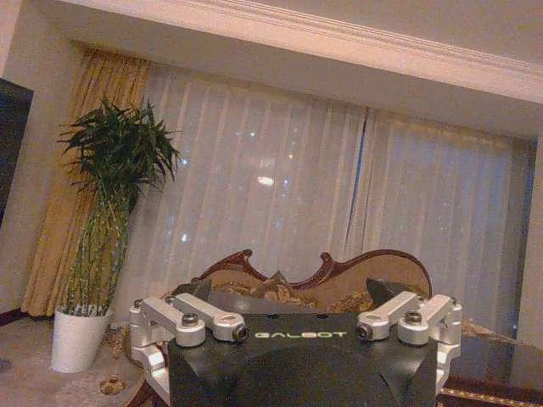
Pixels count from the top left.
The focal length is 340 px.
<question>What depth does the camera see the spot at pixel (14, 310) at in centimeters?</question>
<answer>267 centimeters.</answer>
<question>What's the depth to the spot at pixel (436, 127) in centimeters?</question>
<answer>328 centimeters.</answer>
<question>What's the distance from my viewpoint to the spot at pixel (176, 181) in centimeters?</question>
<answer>303 centimeters.</answer>
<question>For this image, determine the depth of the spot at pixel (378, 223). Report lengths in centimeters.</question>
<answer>313 centimeters.</answer>
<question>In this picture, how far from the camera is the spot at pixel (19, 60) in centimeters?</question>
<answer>227 centimeters.</answer>
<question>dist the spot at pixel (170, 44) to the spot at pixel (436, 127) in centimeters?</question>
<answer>254 centimeters.</answer>
